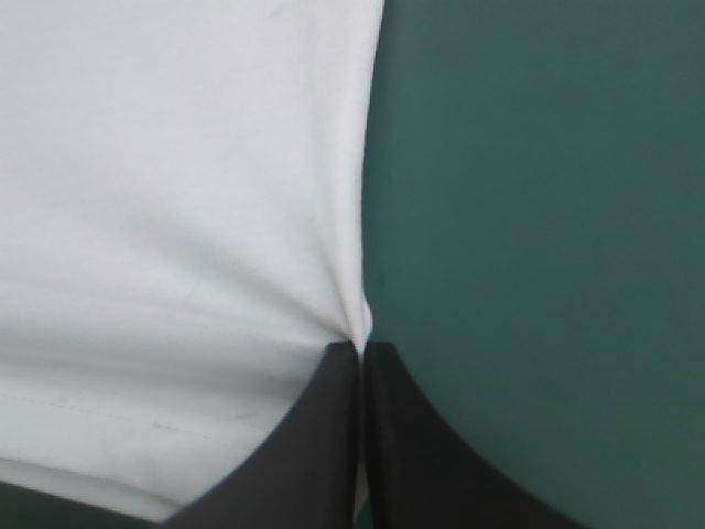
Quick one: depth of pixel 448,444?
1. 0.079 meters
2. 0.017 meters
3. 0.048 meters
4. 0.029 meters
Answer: 1
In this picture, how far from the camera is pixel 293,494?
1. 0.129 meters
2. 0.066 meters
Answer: 2
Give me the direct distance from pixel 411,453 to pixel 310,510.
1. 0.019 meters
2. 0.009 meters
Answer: 1
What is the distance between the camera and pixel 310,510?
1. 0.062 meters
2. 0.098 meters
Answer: 1
